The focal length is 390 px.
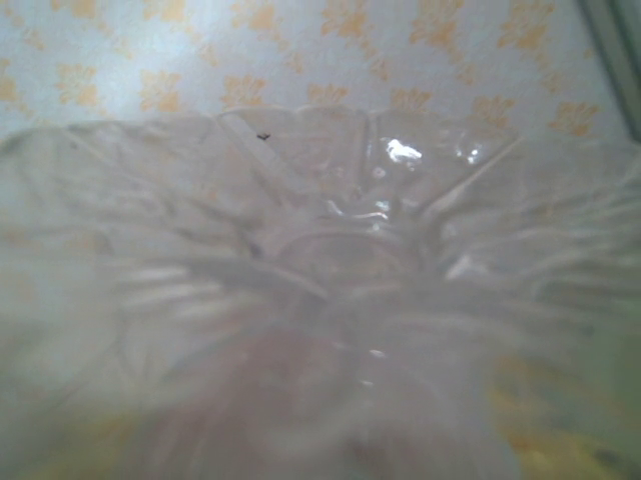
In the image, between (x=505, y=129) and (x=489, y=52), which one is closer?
(x=489, y=52)

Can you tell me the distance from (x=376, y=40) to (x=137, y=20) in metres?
0.253

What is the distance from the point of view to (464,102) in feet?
1.436

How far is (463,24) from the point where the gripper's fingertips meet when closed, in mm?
427

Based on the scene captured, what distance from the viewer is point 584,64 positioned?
415mm

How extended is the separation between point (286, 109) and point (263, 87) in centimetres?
3.4

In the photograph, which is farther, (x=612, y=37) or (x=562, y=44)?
(x=562, y=44)

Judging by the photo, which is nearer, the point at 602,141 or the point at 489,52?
the point at 489,52

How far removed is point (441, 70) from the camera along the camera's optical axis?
423mm

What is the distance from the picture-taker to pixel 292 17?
405 millimetres

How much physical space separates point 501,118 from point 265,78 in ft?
0.884

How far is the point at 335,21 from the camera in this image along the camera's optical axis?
0.406 meters

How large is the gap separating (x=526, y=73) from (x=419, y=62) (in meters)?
0.118

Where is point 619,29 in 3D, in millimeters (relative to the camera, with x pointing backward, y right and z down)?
(-375, 285, -200)

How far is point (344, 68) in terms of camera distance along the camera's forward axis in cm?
42.6

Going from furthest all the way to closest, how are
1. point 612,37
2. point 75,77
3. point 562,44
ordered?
1. point 75,77
2. point 562,44
3. point 612,37

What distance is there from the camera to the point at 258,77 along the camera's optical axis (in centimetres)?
43.2

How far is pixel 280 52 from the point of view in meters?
0.420

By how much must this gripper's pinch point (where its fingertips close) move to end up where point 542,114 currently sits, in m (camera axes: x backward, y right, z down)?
(-0.346, 0.246, -0.174)

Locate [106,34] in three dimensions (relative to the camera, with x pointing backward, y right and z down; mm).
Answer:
(-417, -234, -218)

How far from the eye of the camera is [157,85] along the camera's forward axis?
1.437 ft

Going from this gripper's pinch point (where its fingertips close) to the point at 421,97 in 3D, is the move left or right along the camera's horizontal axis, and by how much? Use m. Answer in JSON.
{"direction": "right", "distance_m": 0.108}

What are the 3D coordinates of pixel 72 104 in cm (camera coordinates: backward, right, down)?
(-45.0, -29.2, -15.4)

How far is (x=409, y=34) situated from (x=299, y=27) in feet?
0.377

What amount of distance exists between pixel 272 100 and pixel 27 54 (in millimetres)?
274

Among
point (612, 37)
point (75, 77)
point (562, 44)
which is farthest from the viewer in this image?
point (75, 77)
